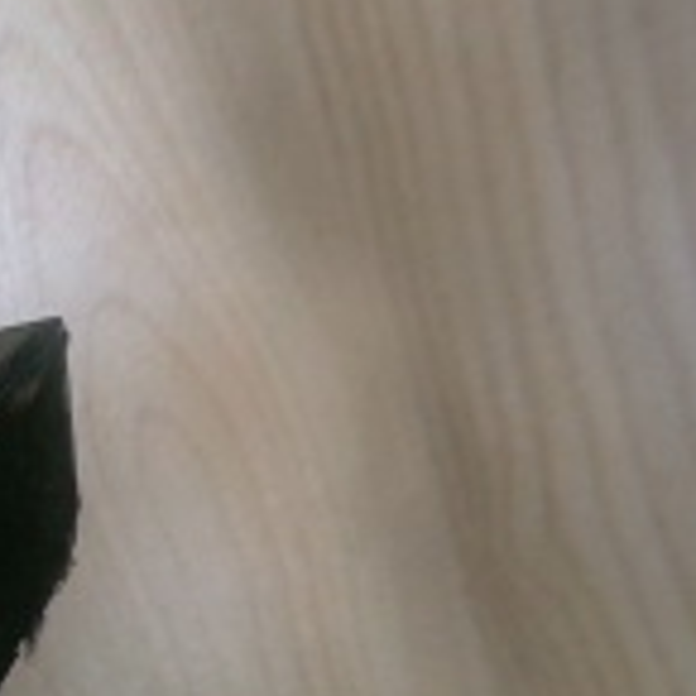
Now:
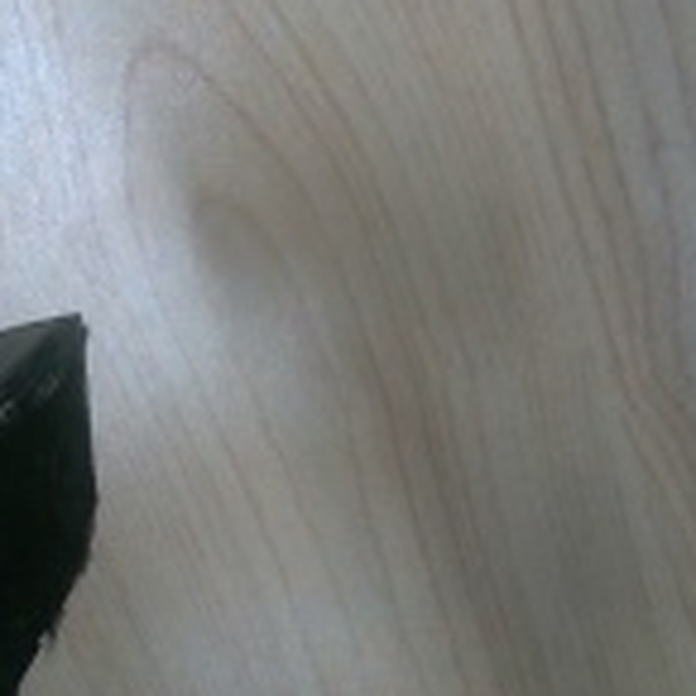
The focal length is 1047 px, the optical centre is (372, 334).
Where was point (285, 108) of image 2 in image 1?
[215, 347]
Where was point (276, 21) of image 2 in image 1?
[212, 283]
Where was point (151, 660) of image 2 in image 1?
out of view
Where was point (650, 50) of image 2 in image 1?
[497, 319]
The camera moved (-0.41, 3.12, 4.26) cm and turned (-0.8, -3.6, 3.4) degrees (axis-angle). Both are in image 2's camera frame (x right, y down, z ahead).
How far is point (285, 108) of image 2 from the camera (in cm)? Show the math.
In image 1: (215, 347)
Lens distortion: small
Corrected for the turn = (215, 347) rotated by (0.8, 3.6, -3.4) degrees = (282, 340)
Parallax in y = 340 - 108 = 232 px
Pixels from centre = 340 - 334 = 6 px
Depth = (focal length * move down - pixels from centre * move ahead) / parallax = (1047 * 3.12 - 6 * 4.26) / 232 = (3266.64 - 25.56) / 232 = 3241.08 / 232 = 14.0 cm
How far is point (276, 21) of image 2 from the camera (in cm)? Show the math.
In image 1: (212, 283)
Lens distortion: small
Corrected for the turn = (212, 283) rotated by (0.8, 3.6, -3.4) degrees = (275, 276)
Parallax in y = 276 - 21 = 255 px
Pixels from centre = 276 - 334 = -58 px
Depth = (focal length * move down - pixels from centre * move ahead) / parallax = (1047 * 3.12 - (-58) * 4.26) / 255 = (3266.64 - (-247.08)) / 255 = 3513.72 / 255 = 13.8 cm
